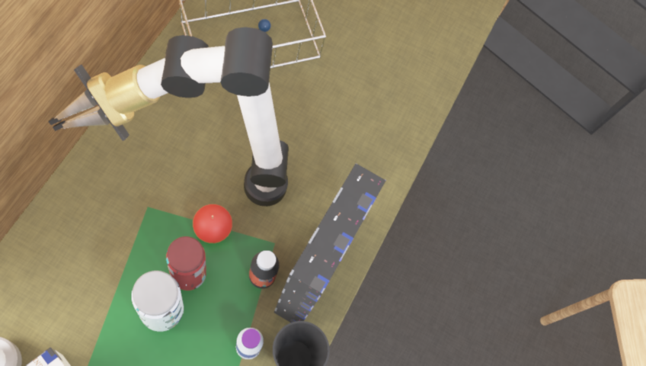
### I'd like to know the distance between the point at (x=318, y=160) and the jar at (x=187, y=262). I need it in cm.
36.2

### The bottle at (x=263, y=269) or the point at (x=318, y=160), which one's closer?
bottle at (x=263, y=269)

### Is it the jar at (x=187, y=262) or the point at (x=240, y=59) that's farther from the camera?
jar at (x=187, y=262)

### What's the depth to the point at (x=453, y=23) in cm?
149.5

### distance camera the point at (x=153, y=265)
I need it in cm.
121.0

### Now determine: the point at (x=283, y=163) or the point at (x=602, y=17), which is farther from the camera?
point at (x=602, y=17)

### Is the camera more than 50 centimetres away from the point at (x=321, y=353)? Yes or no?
Yes

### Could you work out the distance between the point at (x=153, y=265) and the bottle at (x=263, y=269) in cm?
21.4

